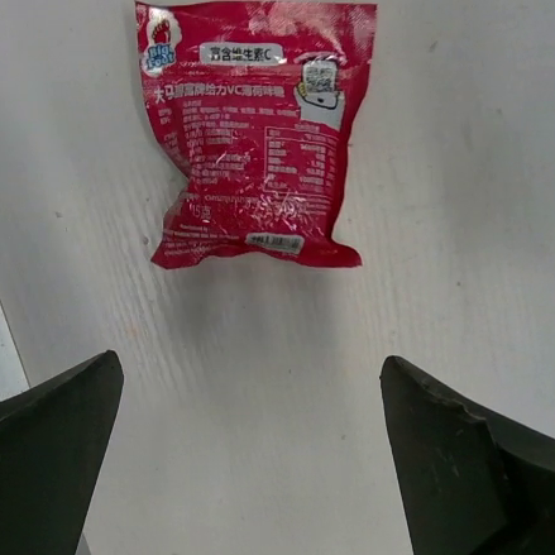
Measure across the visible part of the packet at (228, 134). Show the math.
Physical size ≈ 7.6 cm
Edges: (153, 134), (350, 134)
Size in pixels = 350 - 153 = 197 px
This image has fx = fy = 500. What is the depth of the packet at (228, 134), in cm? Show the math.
Depth = focal length × physical size / size in pixels = 500 × 7.6 / 197 = 19.3 cm
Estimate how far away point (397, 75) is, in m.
0.194
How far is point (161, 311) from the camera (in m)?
0.214
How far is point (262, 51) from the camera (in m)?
0.184
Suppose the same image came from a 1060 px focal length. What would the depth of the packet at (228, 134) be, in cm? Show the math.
Depth = focal length × physical size / size in pixels = 1060 × 7.6 / 197 = 40.9 cm
